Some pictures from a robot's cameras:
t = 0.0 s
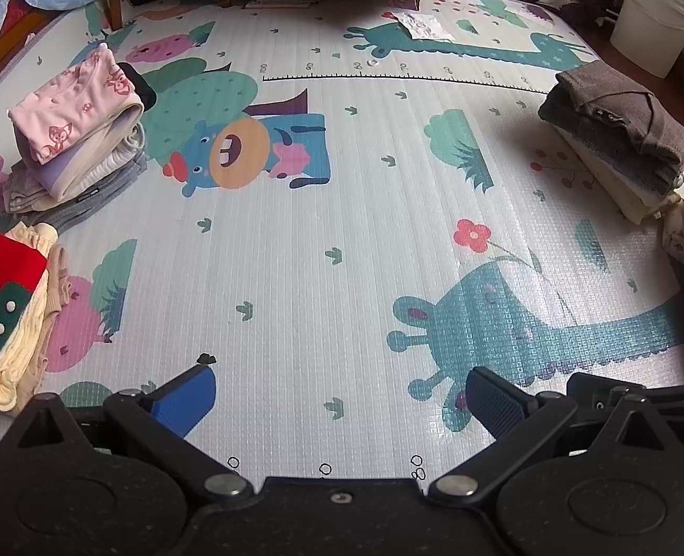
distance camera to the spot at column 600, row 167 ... 0.58 meters
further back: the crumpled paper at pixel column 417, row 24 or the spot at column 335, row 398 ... the crumpled paper at pixel column 417, row 24
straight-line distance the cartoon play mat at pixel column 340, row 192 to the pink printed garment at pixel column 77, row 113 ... 0.39 meters
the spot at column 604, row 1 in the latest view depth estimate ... 1.04 meters
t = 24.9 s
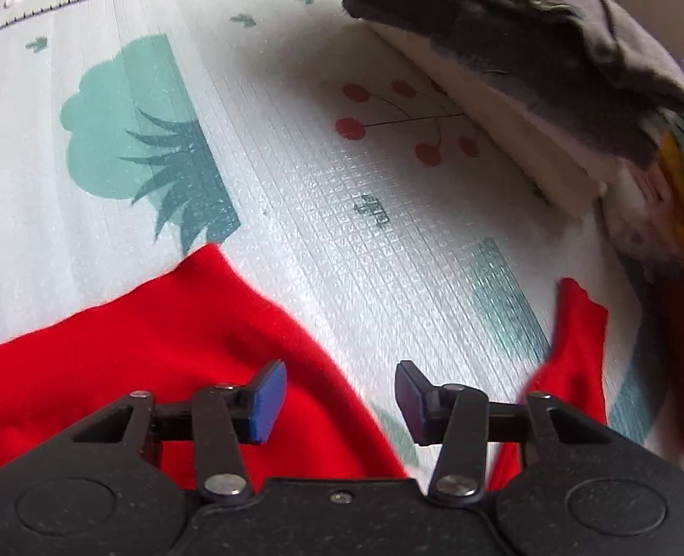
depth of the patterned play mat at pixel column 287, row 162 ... 0.24 meters
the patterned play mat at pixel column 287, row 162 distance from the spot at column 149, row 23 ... 0.20 meters
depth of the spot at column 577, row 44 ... 0.20 meters
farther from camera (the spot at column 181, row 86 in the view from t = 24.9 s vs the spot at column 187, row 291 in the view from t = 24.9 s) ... the spot at column 181, row 86 in the view from t = 24.9 s
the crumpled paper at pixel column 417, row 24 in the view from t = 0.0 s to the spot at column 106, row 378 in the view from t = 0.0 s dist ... 1.04 meters
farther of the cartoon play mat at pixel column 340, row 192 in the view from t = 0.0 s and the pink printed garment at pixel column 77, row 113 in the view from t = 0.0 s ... the cartoon play mat
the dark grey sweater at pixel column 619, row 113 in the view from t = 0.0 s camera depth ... 0.49 meters
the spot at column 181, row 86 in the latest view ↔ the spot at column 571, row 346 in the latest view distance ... 0.35 meters
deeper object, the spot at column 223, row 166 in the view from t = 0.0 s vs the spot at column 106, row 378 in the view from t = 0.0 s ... the spot at column 223, row 166 in the view from t = 0.0 s
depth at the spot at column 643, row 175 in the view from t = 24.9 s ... 0.31 meters
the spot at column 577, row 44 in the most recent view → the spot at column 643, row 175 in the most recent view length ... 0.20 meters
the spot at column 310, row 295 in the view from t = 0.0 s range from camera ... 0.48 meters
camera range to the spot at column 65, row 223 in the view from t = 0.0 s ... 0.51 meters
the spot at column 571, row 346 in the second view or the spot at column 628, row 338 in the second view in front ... the spot at column 571, row 346 in the second view
